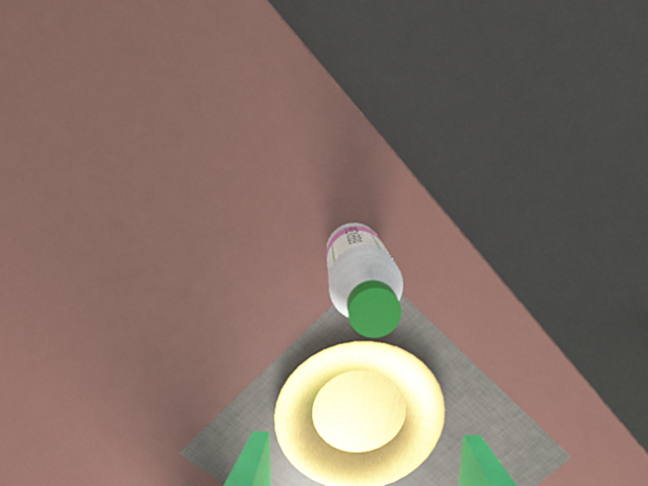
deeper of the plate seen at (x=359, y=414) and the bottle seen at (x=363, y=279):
the plate
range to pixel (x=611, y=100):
45 inches
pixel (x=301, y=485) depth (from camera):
16 inches
